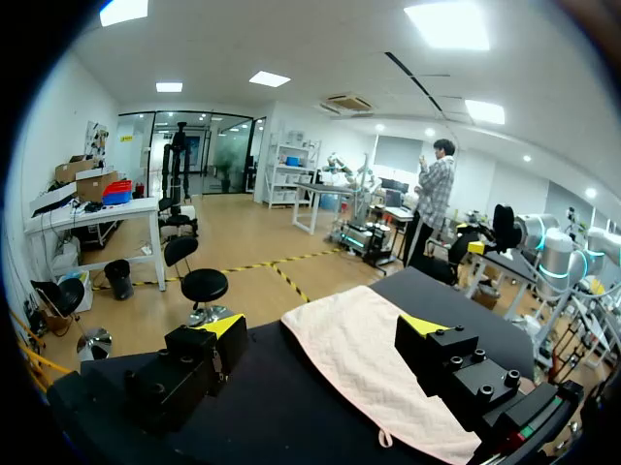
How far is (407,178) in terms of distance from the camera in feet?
13.870

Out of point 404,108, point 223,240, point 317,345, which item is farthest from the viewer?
point 404,108

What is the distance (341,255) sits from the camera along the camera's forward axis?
251.3 centimetres

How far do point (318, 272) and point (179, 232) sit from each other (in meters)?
1.658

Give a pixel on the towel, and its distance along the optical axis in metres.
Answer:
(359,359), 0.360 metres

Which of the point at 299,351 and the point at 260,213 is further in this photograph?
the point at 260,213

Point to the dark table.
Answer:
[263, 418]

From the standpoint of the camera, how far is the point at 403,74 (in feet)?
5.475

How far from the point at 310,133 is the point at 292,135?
47.7 cm

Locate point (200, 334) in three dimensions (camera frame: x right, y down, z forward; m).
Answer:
(-0.050, 0.040, 0.069)

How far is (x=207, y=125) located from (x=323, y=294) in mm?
3852

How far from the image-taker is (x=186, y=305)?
1.187 metres

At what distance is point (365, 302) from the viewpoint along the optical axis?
1.798 ft

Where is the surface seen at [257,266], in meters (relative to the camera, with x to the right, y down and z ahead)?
(-0.586, 0.260, 1.916)

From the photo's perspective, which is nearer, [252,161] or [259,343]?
[259,343]

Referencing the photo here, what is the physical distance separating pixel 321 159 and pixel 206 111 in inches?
104.03

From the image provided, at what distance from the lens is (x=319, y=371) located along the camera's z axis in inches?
12.72

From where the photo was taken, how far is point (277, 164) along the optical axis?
345.9 centimetres

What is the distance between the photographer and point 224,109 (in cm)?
319.9
